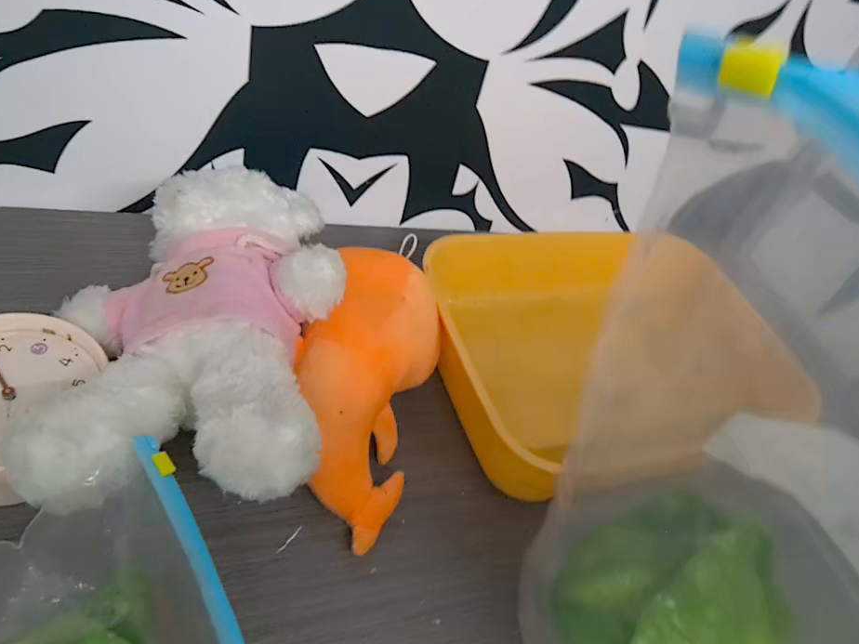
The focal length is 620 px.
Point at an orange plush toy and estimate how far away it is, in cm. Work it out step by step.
Position in the image: (370, 348)
Opposite edges: (327, 507), (394, 253)
Apparent size = sqrt((394 - 327)**2 + (507 - 253)**2) = 263 px
Physical size ~ 18.8 cm
Depth = focal length * physical size / apparent size = 620 * 18.8 / 263 = 44.3 cm
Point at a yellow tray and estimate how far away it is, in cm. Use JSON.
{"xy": [519, 289], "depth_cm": 65.0}
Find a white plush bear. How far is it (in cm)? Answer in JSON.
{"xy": [196, 332], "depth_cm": 41.0}
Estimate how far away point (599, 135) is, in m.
0.709
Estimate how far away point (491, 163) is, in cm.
68.9
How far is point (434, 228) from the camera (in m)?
0.721
